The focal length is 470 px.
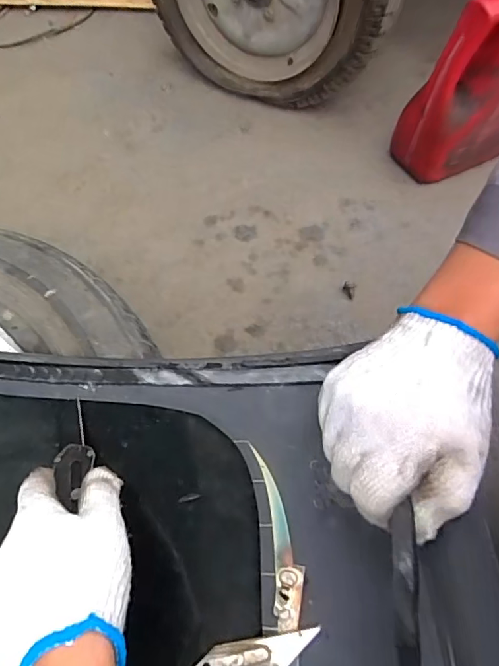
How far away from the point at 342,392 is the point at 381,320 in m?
0.41

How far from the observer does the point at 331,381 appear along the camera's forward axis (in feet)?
1.07

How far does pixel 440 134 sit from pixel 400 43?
0.35 m

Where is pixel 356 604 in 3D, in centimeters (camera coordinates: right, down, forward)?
(6.2, 16.1, 32.8)

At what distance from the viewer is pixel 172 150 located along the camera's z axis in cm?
83.6

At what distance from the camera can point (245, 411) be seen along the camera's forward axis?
390mm

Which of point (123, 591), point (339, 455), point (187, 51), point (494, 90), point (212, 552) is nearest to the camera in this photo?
point (123, 591)

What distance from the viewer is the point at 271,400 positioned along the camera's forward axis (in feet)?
1.28

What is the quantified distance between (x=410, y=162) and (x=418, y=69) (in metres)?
0.34

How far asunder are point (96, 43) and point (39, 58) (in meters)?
0.14

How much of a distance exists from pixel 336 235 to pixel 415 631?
0.60m

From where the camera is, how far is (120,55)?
3.124 feet

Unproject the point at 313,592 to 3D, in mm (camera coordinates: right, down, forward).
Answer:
(37, 159, 336)

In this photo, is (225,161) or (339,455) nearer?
(339,455)

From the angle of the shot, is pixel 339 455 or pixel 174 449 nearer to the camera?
pixel 339 455

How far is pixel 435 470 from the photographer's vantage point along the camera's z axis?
291mm

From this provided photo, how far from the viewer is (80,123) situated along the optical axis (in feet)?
2.87

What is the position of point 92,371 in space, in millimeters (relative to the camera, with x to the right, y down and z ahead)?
(-141, 30, 410)

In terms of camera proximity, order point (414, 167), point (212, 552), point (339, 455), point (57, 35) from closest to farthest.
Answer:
1. point (339, 455)
2. point (212, 552)
3. point (414, 167)
4. point (57, 35)

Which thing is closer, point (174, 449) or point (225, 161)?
point (174, 449)

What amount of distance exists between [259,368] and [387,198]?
1.751 feet

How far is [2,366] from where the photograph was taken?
0.41 metres

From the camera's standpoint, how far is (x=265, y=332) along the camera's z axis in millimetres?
691
